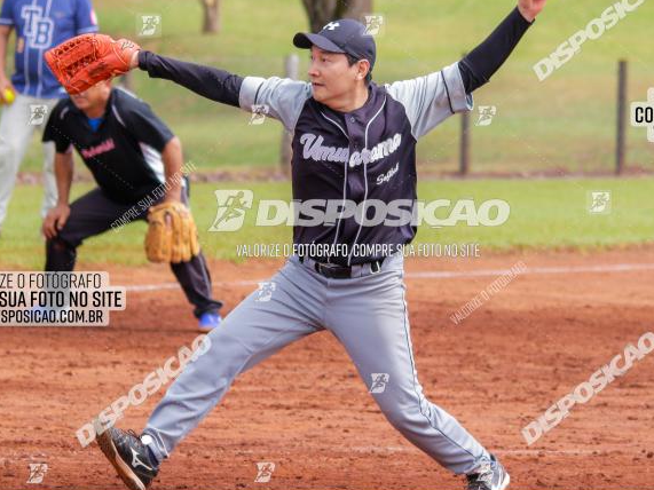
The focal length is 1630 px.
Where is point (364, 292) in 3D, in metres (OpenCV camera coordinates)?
(0.16, 0.20, 6.86)

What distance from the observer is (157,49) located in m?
31.0

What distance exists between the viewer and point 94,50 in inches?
271

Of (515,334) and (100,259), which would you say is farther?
(100,259)

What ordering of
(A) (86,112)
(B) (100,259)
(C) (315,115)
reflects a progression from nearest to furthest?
(C) (315,115)
(A) (86,112)
(B) (100,259)

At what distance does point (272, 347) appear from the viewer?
23.0 ft

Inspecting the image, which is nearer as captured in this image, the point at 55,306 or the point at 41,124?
the point at 55,306

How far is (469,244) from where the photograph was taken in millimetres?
15944

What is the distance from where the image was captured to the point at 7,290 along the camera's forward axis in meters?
11.7

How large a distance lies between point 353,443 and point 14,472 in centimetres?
176

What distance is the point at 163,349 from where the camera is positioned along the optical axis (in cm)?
1084

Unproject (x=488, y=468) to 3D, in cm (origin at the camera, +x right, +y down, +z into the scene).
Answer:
(70, 97, 706)

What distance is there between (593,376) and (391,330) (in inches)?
147

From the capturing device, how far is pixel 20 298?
38.4 feet

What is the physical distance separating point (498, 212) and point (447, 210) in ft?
1.98

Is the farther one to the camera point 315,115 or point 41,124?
point 41,124

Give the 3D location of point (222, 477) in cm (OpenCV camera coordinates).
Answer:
(-49, 109, 760)

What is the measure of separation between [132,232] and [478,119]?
9781 mm

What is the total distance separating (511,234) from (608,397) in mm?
6867

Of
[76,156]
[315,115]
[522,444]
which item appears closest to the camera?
[315,115]

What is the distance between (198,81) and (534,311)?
20.4 ft

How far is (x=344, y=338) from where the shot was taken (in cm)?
694

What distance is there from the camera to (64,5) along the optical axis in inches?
549
